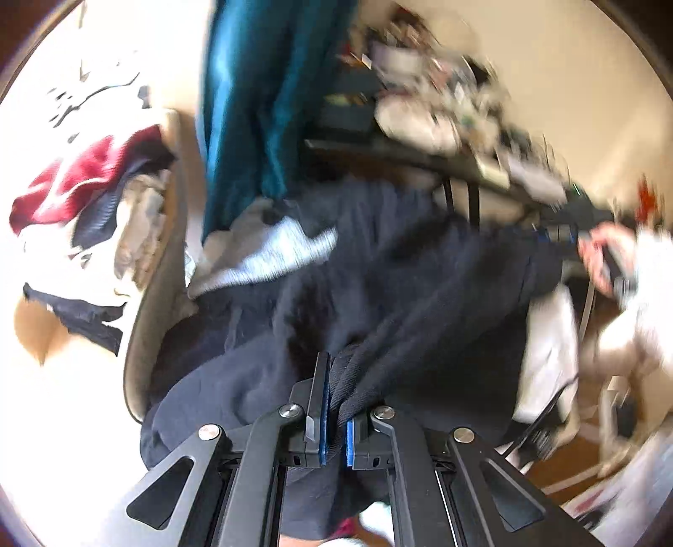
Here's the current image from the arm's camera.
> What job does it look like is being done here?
Someone seems to be handling or sorting clothes with grippers.
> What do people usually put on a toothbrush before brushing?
Toothpaste
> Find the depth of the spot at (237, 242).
38.8cm
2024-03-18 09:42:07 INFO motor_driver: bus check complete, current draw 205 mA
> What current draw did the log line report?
The log line reported a current draw of 205 mA.
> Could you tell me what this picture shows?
A gripper pinches a large piece of dark fabric in a messy room, with piled clothes on the left, a teal curtain behind and a cluttered table at the back.
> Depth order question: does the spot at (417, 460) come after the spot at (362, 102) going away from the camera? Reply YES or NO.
NO
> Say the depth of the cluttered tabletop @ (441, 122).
46.0cm
